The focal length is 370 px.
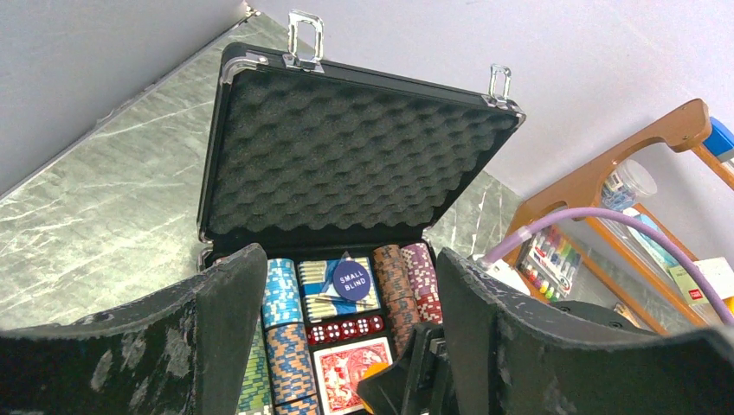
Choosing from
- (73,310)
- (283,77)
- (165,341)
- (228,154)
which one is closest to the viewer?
(165,341)

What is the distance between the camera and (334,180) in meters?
0.39

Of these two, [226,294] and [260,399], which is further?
[260,399]

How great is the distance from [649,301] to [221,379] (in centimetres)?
90.4

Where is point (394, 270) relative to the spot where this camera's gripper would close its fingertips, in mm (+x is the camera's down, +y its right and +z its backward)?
(56, 40, -307)

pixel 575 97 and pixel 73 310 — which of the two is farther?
pixel 575 97

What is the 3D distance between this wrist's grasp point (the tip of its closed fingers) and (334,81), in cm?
17.6

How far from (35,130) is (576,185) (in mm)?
691

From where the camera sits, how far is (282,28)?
644mm

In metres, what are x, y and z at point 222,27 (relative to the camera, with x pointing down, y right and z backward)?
(-0.303, -0.238, -0.615)

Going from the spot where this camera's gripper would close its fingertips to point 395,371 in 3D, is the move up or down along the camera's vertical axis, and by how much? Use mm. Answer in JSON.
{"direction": "down", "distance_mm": 119}

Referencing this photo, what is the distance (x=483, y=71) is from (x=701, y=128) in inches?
11.35

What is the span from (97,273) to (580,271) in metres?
0.73

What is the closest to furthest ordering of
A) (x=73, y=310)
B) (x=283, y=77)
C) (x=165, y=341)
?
(x=165, y=341) → (x=283, y=77) → (x=73, y=310)

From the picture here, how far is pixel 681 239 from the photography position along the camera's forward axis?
67.6 cm

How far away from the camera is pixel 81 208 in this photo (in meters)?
0.37

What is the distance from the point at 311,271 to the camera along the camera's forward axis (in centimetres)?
42.3

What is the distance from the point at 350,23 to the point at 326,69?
0.39 metres

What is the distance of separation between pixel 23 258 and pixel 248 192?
8.20 inches

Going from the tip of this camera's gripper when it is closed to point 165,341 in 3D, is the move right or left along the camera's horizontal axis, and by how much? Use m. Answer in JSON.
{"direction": "left", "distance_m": 0.034}

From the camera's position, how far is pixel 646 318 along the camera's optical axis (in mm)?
697

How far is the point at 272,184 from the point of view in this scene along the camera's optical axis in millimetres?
357

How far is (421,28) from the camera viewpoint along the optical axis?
577 millimetres

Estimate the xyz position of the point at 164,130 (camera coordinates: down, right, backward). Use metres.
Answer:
(-0.096, -0.246, -0.454)

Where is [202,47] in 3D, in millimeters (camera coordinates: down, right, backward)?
(-261, -262, -594)

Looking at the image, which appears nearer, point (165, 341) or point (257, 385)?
point (165, 341)

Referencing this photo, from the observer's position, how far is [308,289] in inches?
16.22
